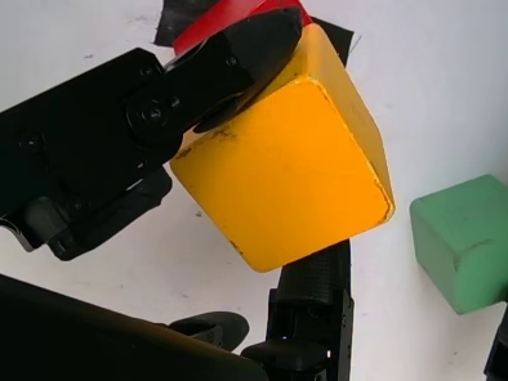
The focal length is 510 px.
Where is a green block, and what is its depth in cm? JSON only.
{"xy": [472, 241], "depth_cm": 24.3}
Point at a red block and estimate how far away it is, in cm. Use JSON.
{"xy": [235, 7], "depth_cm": 18.8}
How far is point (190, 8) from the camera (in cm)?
21.3
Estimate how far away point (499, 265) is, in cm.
24.7
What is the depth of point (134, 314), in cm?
30.6
